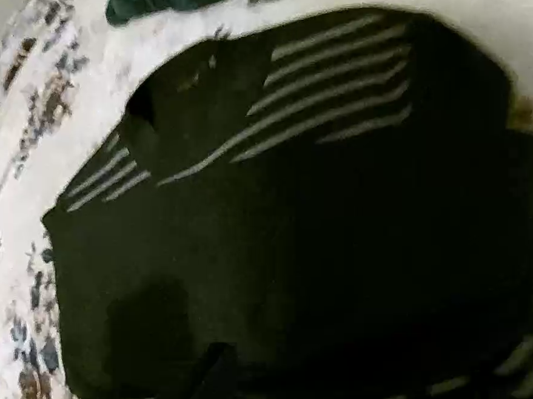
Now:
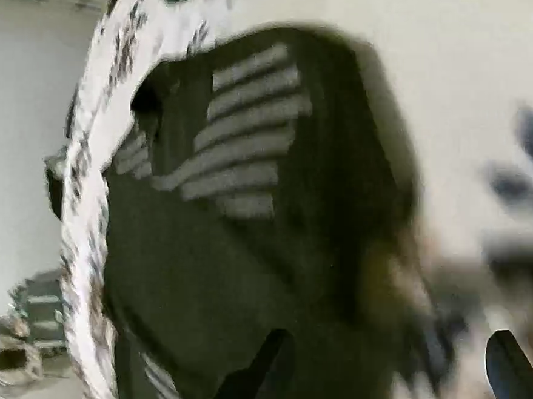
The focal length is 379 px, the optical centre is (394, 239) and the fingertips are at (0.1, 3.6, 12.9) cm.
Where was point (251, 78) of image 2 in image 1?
[331, 43]
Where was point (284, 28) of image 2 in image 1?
[361, 8]
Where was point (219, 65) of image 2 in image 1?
[280, 41]
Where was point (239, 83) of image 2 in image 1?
[312, 50]
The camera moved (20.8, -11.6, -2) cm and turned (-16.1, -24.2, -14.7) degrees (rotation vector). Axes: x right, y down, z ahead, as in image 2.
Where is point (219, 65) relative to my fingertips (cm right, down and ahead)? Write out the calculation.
Same point in image 1: (280, 41)
Lens distortion: significant, but it mostly cancels in the depth
Without the rotation = (280, 41) rotated by (16.1, 24.2, 14.7) degrees = (518, -127)
Parallax in x = 518 - 219 = 299 px
Pixels from centre = 518 - 394 = 124 px
Depth = (focal length * move right - pixels from centre * move ahead) / parallax = (379 * 20.8 - 124 * (-2)) / 299 = (7883.2 - (-248)) / 299 = 8131.2 / 299 = 27.2 cm
Right of the camera ~ -14.8 cm
Down from the camera ~ -14.8 cm
Offset = (right, down, depth) - fingertips = (-14.8, -14.8, 27.2) - (0.1, 3.6, 12.9) = (-14.9, -18.4, 14.3) cm
Between the fingers? no
